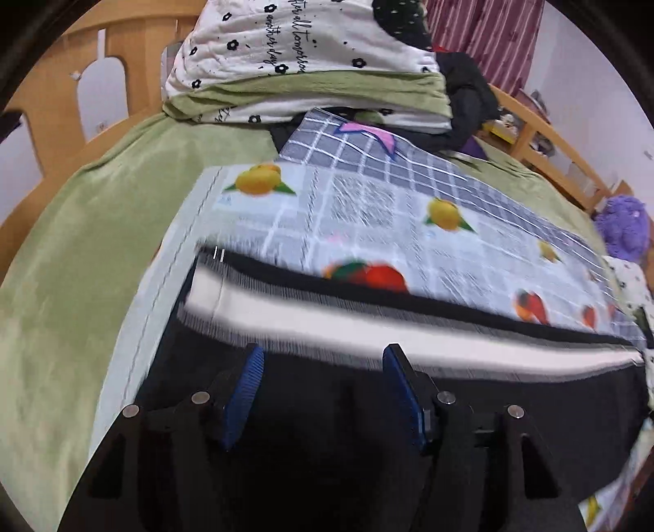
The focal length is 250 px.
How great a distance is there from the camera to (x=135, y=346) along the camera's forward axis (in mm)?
150

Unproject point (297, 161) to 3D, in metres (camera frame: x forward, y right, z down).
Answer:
(0.343, -0.038, -0.184)

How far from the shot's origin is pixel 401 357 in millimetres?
103

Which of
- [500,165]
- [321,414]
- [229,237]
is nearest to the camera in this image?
[321,414]

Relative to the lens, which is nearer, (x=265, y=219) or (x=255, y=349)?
(x=255, y=349)

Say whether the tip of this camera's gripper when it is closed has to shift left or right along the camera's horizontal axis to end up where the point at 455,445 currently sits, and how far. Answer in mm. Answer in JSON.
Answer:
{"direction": "right", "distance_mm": 37}

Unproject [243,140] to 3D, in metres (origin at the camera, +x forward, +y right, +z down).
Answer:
(0.382, -0.142, -0.257)

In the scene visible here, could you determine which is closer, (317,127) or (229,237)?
(229,237)

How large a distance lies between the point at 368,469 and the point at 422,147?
52.2 centimetres

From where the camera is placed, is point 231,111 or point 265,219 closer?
point 265,219

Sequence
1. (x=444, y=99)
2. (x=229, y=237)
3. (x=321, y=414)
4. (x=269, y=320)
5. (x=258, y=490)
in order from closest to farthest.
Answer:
(x=258, y=490) → (x=321, y=414) → (x=269, y=320) → (x=229, y=237) → (x=444, y=99)

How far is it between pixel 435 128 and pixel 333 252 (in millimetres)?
411

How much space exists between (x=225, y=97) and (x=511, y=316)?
61.1cm

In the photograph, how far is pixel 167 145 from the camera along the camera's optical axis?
0.343 metres

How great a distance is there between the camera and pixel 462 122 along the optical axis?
1.386 feet

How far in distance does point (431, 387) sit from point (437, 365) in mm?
119

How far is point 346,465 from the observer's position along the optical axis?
4.96 inches

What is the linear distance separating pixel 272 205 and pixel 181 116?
432 millimetres

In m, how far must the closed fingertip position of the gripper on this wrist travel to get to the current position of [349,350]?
0.052

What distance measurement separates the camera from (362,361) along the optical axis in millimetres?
173

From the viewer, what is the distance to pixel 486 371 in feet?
0.592

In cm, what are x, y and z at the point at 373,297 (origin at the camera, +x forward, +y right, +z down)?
(20.1, 4.1, 1.1)

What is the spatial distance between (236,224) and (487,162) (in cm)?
73.8

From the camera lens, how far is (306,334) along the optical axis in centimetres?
17.9

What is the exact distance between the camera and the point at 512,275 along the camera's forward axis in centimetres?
27.4

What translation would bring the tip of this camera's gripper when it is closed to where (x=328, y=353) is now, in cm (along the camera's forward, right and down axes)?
(4.2, 0.4, 1.4)

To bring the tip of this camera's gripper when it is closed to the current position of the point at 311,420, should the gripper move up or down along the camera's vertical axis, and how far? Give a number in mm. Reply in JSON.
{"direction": "down", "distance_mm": 51}
